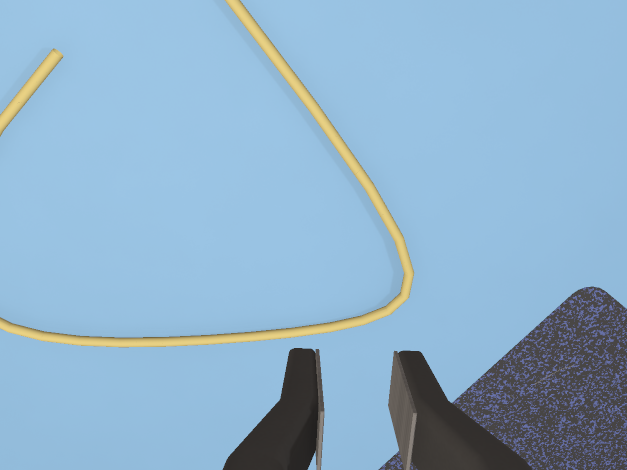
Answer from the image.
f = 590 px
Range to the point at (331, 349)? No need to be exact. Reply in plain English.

That's 323 millimetres.

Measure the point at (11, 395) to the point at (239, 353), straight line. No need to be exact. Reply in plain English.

It comes to 134 millimetres.

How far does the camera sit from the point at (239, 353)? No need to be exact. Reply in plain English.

Roughly 324 millimetres from the viewpoint.

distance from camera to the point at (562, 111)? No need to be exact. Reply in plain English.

I'd say 273 millimetres.

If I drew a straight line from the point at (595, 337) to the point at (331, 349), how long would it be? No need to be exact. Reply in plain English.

Around 142 millimetres.

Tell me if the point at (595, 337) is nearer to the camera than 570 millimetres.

yes

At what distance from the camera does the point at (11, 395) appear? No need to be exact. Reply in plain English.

That's 334 millimetres.

